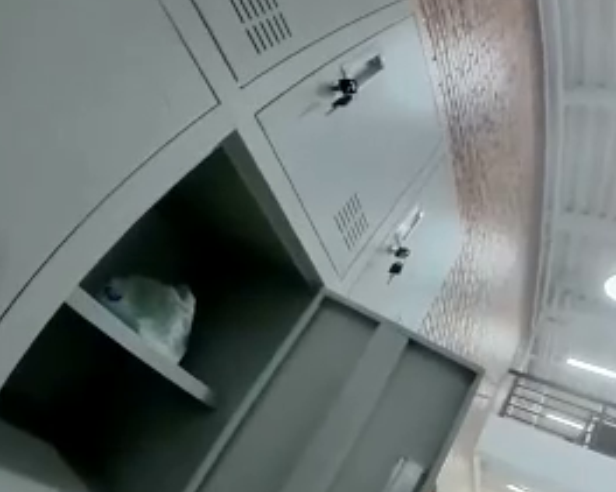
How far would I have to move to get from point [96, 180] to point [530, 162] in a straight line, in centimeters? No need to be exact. 379 centimeters.
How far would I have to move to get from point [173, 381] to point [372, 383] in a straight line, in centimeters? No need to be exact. 25 centimeters.
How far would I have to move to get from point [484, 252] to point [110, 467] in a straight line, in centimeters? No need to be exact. 256 centimeters.
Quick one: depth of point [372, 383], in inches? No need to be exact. 16 inches.
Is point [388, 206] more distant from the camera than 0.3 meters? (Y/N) Y.
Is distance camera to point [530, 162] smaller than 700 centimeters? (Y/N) Y.
